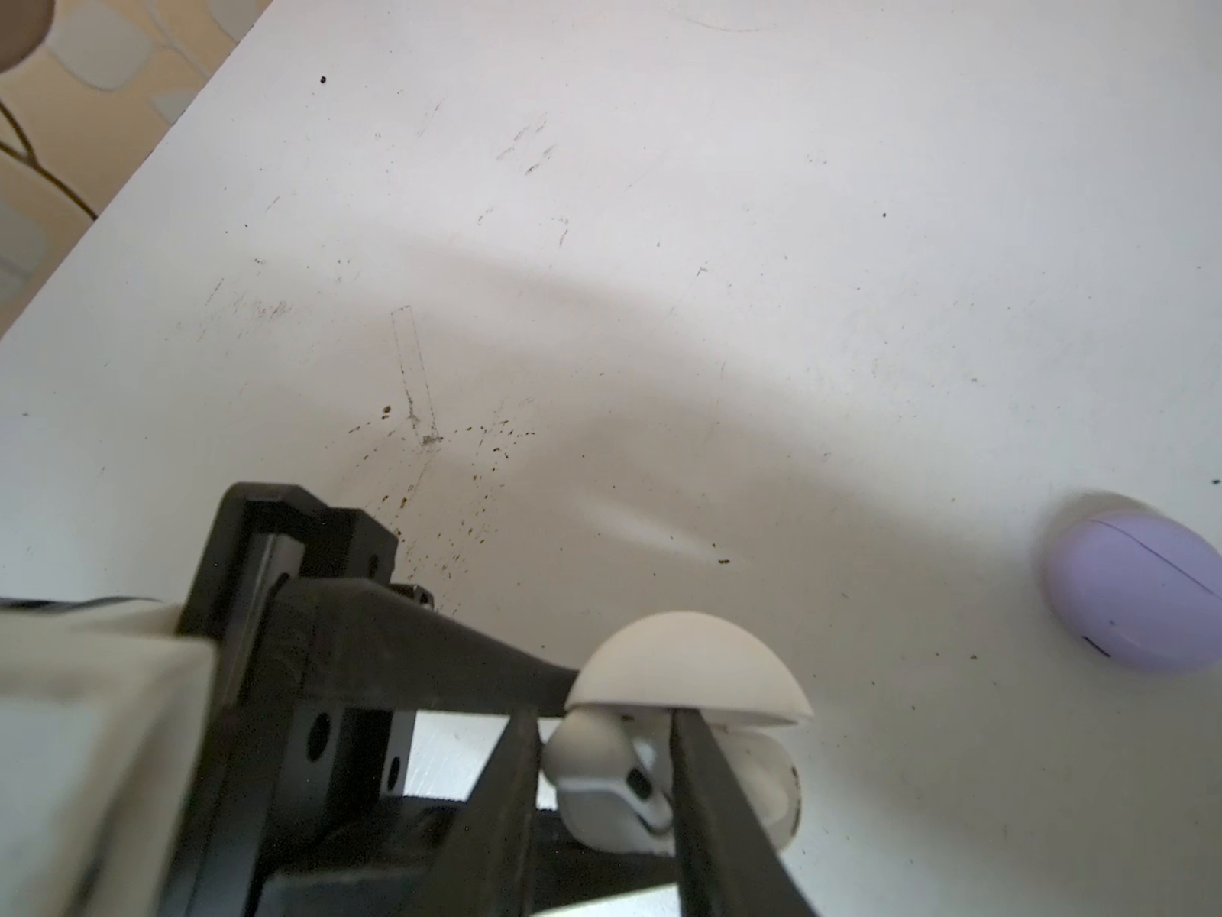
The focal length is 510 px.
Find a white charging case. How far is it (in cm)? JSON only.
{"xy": [684, 663], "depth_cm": 9.6}
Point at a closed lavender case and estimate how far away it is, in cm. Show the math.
Location: (1144, 594)
Opposite edges: (1107, 655), (1174, 521)
Span in the image = sqrt((1174 - 1107)^2 + (655 - 521)^2) = 150 px
True span: about 5.0 cm
Distance = focal length * true span / span in the image = 510 * 5.0 / 150 = 17.0 cm
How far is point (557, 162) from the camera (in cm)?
31.0
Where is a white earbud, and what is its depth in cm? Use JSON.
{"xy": [596, 755], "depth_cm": 9.3}
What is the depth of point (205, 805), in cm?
8.5
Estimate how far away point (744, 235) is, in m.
0.266
